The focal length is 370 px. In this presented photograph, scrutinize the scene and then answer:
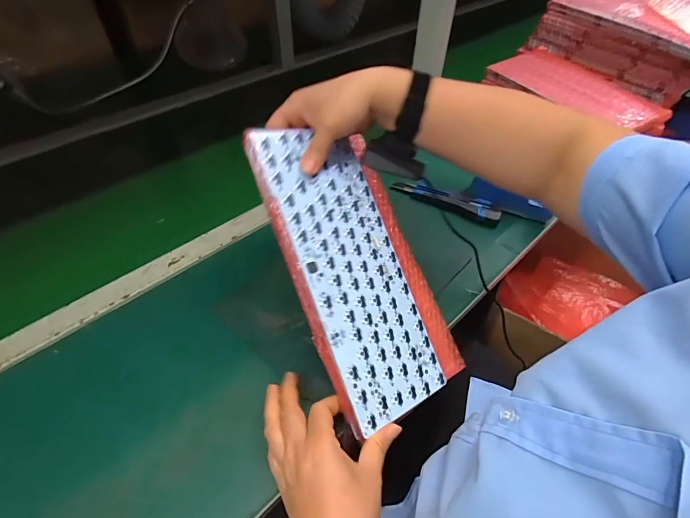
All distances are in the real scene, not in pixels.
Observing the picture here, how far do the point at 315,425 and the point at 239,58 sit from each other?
0.96 meters

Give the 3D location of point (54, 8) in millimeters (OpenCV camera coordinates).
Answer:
(-1062, -913, 1362)

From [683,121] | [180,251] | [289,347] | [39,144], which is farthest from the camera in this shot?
[683,121]

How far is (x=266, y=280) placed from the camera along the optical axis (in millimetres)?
480

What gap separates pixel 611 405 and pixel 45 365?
532 mm

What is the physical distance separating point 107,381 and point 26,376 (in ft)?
0.26

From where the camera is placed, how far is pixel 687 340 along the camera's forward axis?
213mm

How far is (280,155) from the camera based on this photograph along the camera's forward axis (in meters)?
0.38

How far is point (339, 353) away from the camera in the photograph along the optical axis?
0.35 meters

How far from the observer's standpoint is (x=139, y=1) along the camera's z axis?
96.4 centimetres

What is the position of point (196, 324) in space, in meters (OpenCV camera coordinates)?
(-0.188, 0.083, 0.474)

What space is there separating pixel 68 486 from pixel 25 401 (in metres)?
0.11

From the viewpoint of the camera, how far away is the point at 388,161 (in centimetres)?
41.5

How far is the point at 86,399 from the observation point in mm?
416

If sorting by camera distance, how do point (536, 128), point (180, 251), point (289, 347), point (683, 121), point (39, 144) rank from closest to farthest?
point (536, 128) < point (289, 347) < point (180, 251) < point (39, 144) < point (683, 121)

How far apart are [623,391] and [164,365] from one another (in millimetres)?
450

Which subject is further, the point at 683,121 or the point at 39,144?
the point at 683,121

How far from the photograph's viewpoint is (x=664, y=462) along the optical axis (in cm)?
17.1

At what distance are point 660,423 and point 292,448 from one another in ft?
0.83

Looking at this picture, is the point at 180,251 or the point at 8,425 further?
the point at 180,251

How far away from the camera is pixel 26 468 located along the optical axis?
1.186ft

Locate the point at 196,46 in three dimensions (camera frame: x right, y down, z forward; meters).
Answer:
(-0.383, -0.548, 0.962)

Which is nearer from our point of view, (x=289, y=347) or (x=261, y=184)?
(x=261, y=184)
